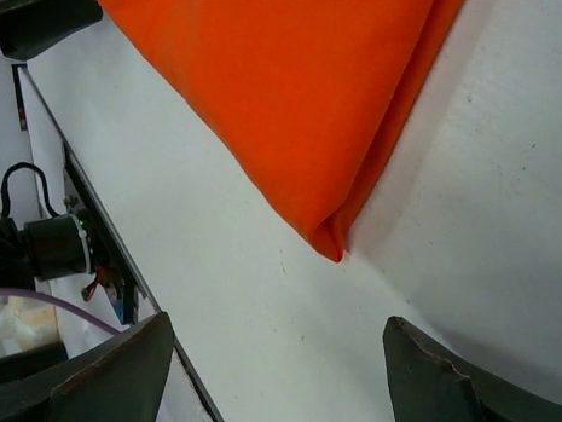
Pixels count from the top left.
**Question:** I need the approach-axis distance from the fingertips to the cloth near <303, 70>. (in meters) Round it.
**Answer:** Looks like 0.07 m.

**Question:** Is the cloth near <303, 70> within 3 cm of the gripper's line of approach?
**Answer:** Nope.

